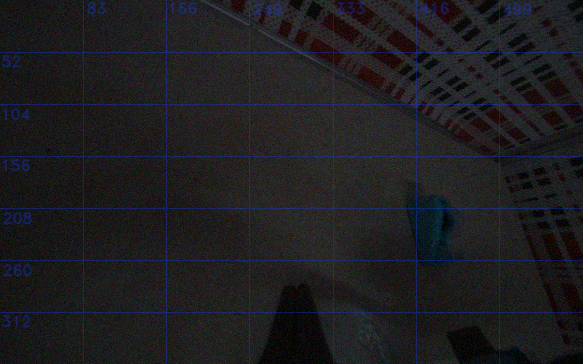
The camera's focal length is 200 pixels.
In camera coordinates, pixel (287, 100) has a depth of 281mm.
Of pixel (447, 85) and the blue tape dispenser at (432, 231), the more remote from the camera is pixel (447, 85).
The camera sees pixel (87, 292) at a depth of 138mm.
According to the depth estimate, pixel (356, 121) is 341mm from the camera.
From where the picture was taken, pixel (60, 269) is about 135mm away.
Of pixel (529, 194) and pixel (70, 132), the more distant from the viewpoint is pixel (529, 194).
